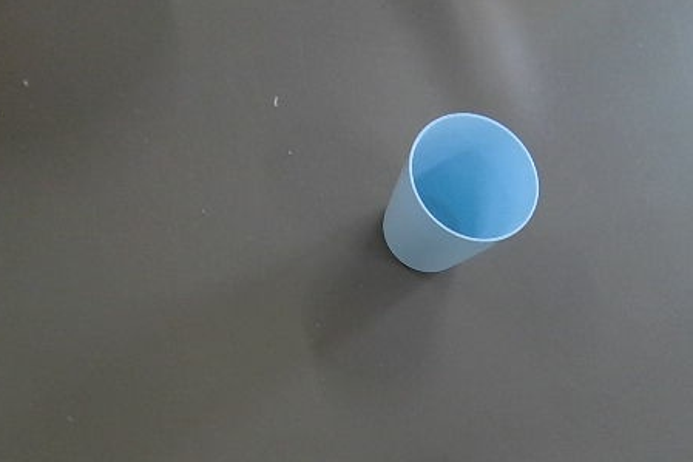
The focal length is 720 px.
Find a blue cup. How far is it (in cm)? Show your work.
Pixel: (465, 193)
Edge pixels: (434, 271), (496, 122)
Span in the image = √((496 - 434)² + (271 - 122)²) = 161 px
True span ≈ 9.3 cm
Distance = focal length · true span / span in the image = 720 · 9.3 / 161 = 41.6 cm
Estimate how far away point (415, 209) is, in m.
0.385
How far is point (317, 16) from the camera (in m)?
0.486
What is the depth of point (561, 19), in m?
0.550
